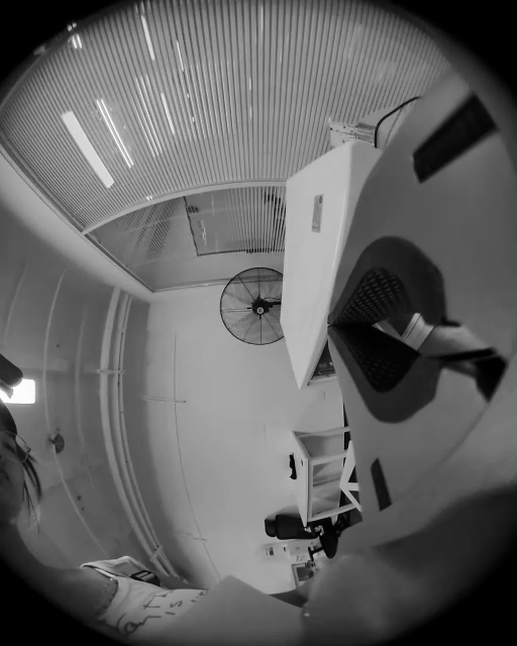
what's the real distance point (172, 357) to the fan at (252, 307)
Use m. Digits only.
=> 1.21
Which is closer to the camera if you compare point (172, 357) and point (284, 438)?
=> point (284, 438)
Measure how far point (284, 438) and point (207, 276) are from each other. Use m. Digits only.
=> 2.03
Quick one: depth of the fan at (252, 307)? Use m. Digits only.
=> 1.49
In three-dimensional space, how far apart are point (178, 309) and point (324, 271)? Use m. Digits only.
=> 2.05
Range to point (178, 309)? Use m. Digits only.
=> 1.90
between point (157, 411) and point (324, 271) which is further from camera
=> point (157, 411)
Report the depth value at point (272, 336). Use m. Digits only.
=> 1.49
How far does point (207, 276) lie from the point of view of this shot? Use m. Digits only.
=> 1.57
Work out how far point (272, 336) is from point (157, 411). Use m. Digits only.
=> 1.73
